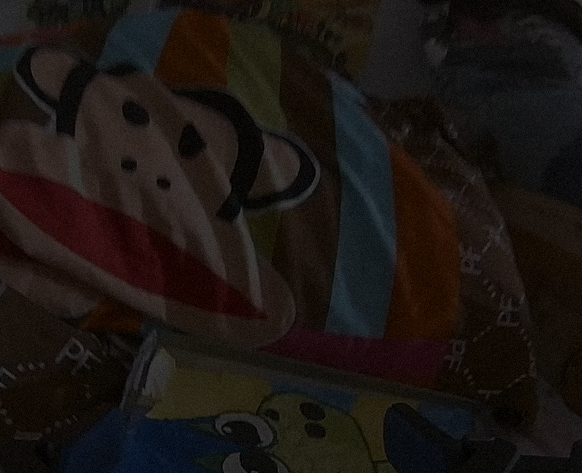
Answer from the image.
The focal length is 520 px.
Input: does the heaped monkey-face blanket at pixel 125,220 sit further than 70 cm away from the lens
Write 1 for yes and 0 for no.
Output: 0
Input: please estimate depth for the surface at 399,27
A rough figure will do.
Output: ~123 cm
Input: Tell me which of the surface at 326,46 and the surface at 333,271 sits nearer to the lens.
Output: the surface at 333,271
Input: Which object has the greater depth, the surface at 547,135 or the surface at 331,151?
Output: the surface at 547,135
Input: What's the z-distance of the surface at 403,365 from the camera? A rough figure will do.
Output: ~49 cm
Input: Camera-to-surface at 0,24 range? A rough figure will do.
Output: ~104 cm
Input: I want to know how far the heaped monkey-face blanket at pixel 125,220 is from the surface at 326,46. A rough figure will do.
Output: ~93 cm
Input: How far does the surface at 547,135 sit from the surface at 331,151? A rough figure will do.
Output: ~59 cm
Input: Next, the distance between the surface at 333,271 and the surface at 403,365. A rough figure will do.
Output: ~12 cm
